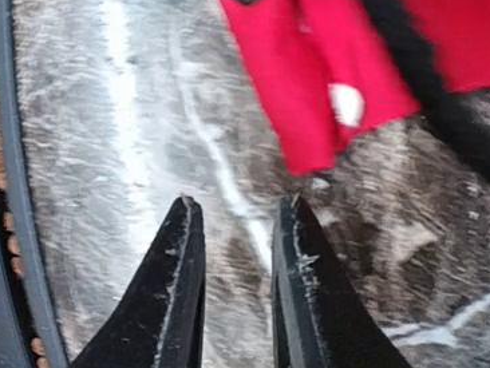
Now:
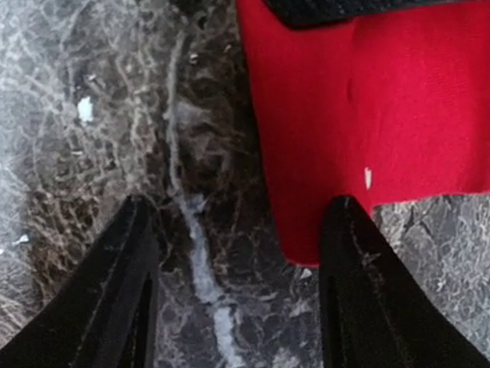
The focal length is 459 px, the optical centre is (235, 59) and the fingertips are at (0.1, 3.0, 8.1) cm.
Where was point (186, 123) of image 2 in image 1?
[191, 75]
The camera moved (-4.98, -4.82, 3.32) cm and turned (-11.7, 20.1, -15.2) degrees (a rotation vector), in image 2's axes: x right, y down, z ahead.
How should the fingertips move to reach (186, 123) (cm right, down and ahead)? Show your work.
Match in image 1: (191, 75)
Lens distortion: small
With the camera's turn undone = (191, 75) rotated by (11.7, -20.1, 15.2) degrees = (25, -60)
Parallax in y = -60 - 123 = -183 px
Pixels from centre = -60 - 59 = -119 px
Depth = (focal length × move down - pixels from centre × move ahead) / parallax = (459 × (-4.82) - (-119) × 3.32) / (-183) = (-2212.38 - (-395.08)) / (-183) = -1817.3 / (-183) = 9.9 cm
Right of the camera = (x - centre x) × depth / focal length = (186 - 235) × 9.9 / 459 = -1.1 cm
Down from the camera = (y - centre y) × depth / focal length = (123 - 59) × 9.9 / 459 = 1.4 cm
From the fingertips = (right, down, depth) - fingertips = (-1.1, 1.4, 9.9) - (0.1, 3.0, 8.1) = (-1.2, -1.6, 1.8) cm
Would the fingertips close on that exact spot? no
